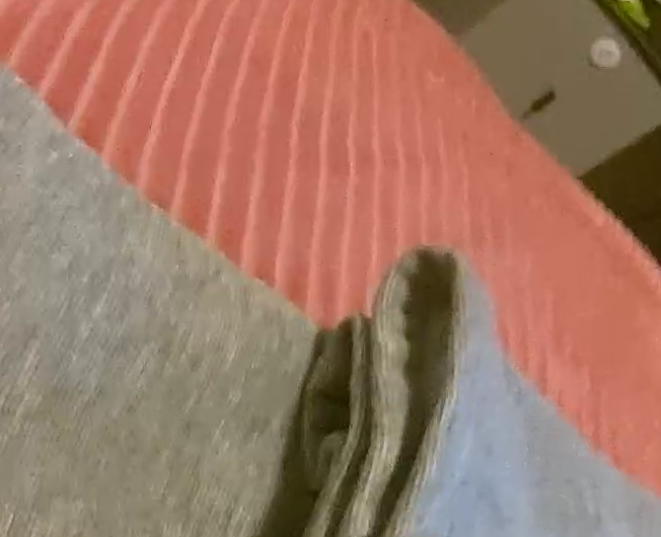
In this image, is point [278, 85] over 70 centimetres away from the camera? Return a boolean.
False
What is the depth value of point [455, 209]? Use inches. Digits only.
12.9
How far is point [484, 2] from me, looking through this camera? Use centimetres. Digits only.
146.8
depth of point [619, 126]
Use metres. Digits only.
1.579
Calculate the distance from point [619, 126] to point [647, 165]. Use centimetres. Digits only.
17.5
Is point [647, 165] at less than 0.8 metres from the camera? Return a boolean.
False
